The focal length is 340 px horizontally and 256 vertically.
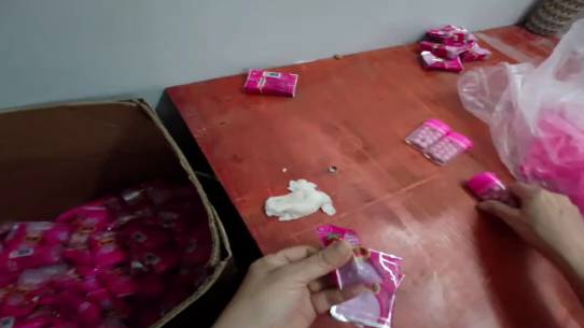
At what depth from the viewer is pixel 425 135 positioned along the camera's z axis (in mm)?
439

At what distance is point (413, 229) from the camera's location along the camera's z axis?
37.1cm

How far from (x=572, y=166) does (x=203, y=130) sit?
0.462 metres

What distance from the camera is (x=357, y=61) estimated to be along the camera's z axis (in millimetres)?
542

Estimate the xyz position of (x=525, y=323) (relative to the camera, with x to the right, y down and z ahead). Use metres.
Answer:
(0.224, 0.203, 0.318)

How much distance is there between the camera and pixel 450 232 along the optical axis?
0.370 metres

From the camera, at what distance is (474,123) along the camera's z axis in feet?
1.539

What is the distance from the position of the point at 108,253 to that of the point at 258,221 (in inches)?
13.12

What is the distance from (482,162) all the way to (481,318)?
0.772ft

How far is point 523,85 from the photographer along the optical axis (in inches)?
15.00

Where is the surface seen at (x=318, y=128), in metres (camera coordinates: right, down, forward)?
(0.036, -0.065, 0.453)

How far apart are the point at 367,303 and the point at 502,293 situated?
0.146 m

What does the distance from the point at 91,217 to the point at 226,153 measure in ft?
1.142

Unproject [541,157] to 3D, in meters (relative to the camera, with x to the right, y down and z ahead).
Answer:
(0.329, -0.010, 0.396)

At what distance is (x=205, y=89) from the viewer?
486mm

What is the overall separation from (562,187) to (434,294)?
0.768ft

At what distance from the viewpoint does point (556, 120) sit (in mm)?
345

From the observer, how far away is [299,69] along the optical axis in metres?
0.523
